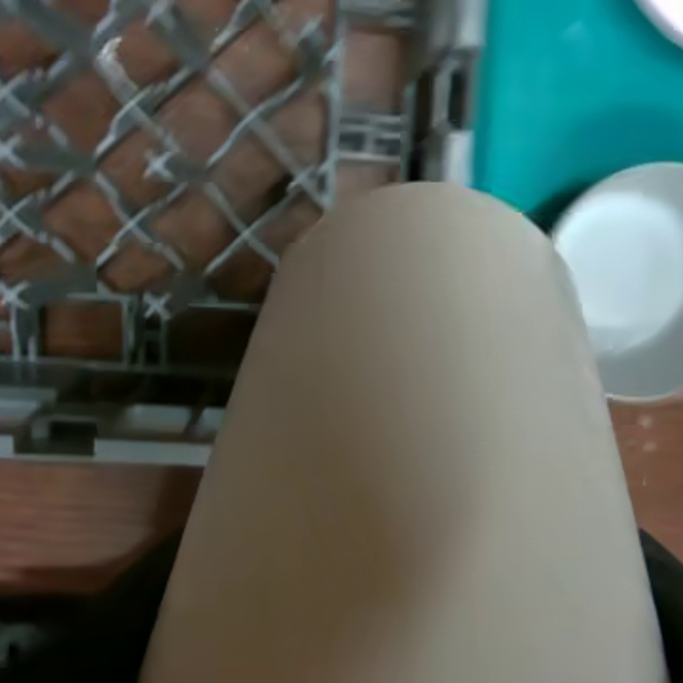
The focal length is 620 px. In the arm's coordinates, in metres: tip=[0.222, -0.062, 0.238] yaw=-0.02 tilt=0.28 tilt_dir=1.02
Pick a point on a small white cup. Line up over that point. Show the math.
Small white cup: at (410, 437)
Going straight down, the gripper lands at: (337, 308)
Offset right in the picture ≈ -0.001 m
Offset up in the picture ≈ 0.026 m, after correcting for the viewing angle (in raw pixels, the point is below the landing spot)
Picture right, in the arm's axes = (cos(yaw), sin(yaw)) = (cos(-0.02), sin(-0.02)) = (1.000, -0.020)
Picture up, in the arm's axes = (-sin(yaw), cos(yaw)) = (0.020, 1.000)
Move = offset right × picture right + offset up × picture up = -0.001 × (1.000, -0.020) + 0.026 × (0.020, 1.000) = (0.000, 0.026) m
Target = tip + move = (0.222, -0.062) + (0.000, 0.026) = (0.222, -0.036) m
Length of the move = √(0.000² + 0.026²) = 0.026 m
Already lined up (within 0.02 m)? 0.026 ≥ 0.02, so no
